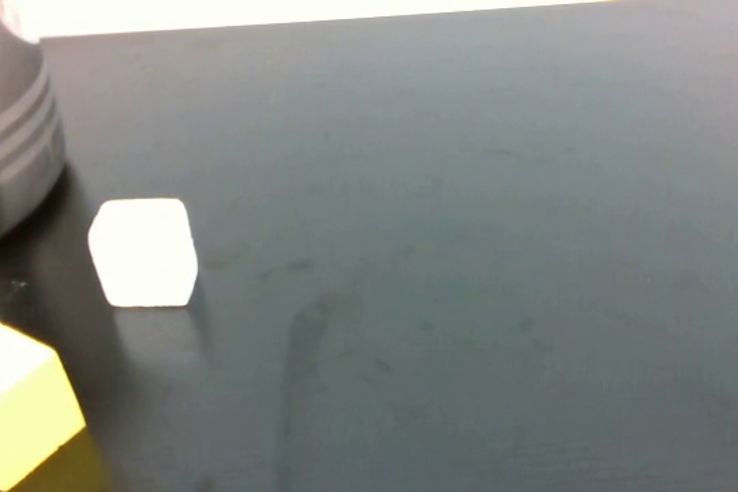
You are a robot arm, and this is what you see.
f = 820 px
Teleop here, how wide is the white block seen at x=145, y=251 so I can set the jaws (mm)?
45 millimeters
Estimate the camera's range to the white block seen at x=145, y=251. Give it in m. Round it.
0.36 meters
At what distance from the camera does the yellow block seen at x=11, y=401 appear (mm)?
290 millimeters
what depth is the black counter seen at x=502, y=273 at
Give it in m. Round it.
0.39 meters
